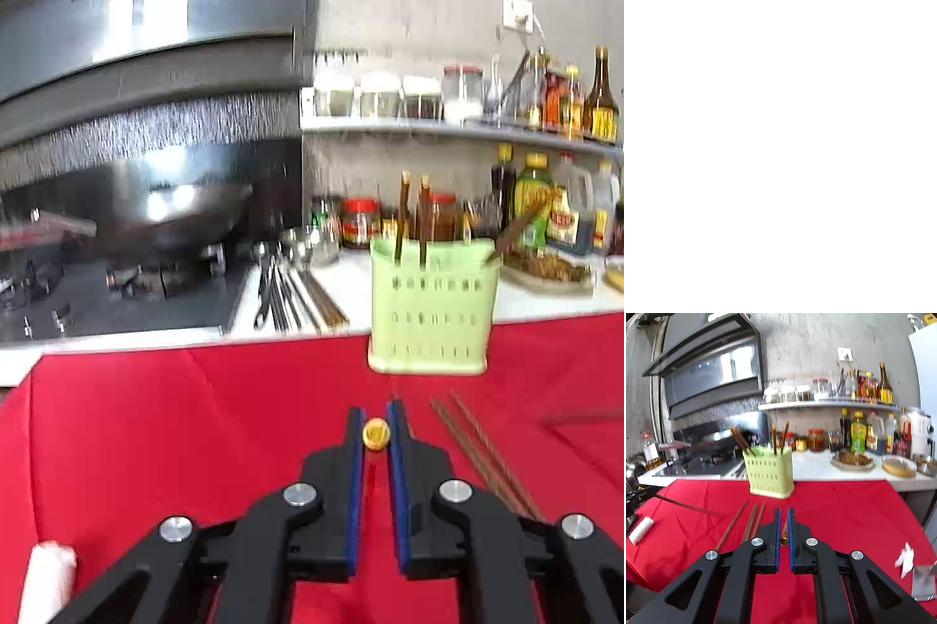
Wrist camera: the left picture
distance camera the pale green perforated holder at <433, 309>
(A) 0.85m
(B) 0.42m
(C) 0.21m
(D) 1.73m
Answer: B
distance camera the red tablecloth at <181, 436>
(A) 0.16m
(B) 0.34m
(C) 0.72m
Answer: B
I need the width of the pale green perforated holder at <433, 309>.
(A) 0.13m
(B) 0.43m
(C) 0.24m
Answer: A
